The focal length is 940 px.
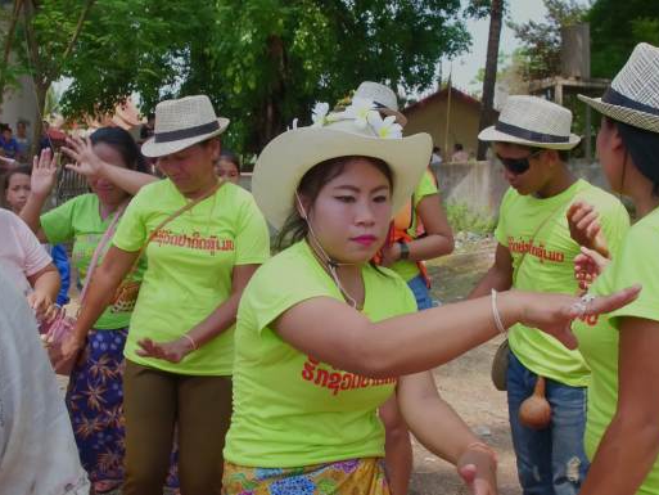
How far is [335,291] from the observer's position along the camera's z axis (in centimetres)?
250

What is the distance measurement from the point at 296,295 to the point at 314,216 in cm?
35

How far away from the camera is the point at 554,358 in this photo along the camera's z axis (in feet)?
12.4

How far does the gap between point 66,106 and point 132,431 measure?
1701 centimetres

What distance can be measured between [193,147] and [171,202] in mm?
271

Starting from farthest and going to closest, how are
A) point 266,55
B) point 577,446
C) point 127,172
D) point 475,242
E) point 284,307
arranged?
point 266,55 > point 475,242 > point 127,172 > point 577,446 > point 284,307

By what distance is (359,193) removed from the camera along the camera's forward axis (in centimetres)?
255

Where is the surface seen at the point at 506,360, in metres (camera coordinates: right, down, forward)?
(0.79, 0.50, 4.17)

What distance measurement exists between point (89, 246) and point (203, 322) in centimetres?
108

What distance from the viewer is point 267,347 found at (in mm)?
2521

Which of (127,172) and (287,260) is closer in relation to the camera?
(287,260)

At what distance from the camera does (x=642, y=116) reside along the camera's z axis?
2334 mm

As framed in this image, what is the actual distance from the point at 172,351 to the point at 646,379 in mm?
2237

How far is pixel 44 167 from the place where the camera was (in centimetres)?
486

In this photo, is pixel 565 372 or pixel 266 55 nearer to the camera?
pixel 565 372

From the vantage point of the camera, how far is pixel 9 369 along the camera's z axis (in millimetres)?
1079

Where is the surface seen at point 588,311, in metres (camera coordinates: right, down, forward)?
(0.50, 0.12, 1.83)

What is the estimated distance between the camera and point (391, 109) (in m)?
5.05

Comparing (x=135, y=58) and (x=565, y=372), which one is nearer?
(x=565, y=372)

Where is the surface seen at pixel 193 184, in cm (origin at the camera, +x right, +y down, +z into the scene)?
(-62, -29, 425)

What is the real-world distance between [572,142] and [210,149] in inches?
64.3

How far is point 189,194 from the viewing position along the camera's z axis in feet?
14.0

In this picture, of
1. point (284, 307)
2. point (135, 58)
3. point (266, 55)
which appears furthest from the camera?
point (266, 55)
